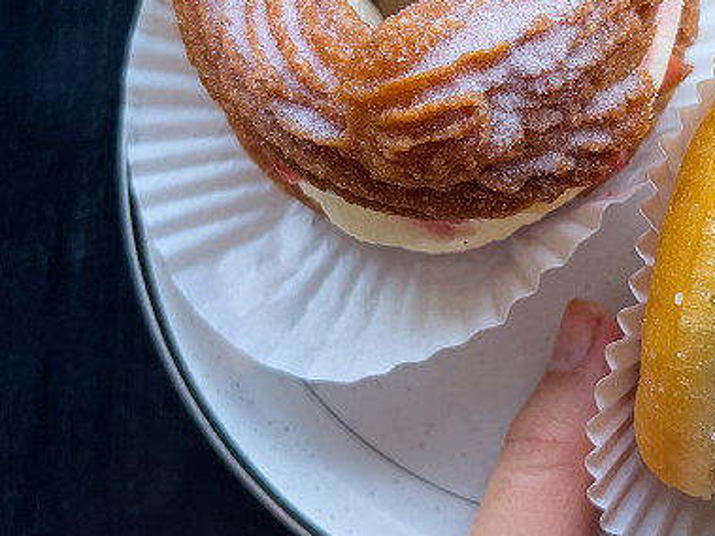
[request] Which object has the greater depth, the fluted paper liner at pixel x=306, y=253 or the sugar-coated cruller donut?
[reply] It's the fluted paper liner.
